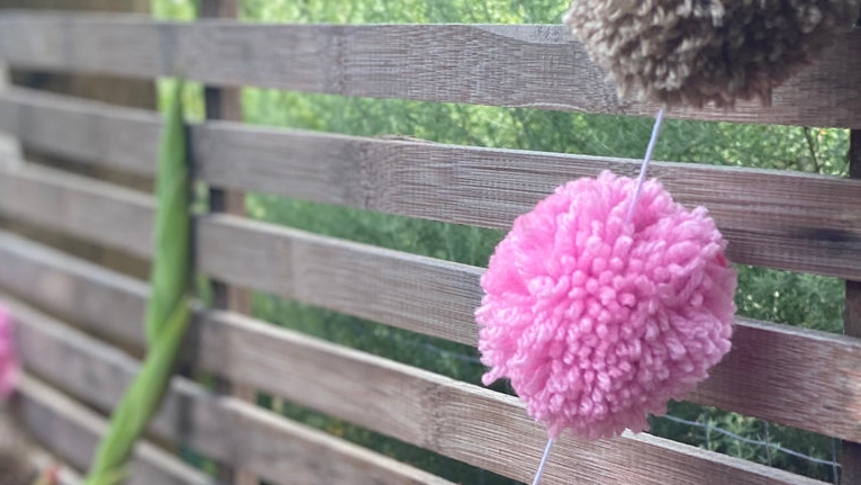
What's the light pink pompom located at 604,305's width?
(A) 10 centimetres
(B) 15 centimetres
(C) 7 centimetres
(C)
What distance separates the light pink pompom located at 604,305 from the camera?
(A) 146 centimetres
(B) 68 centimetres
(B)
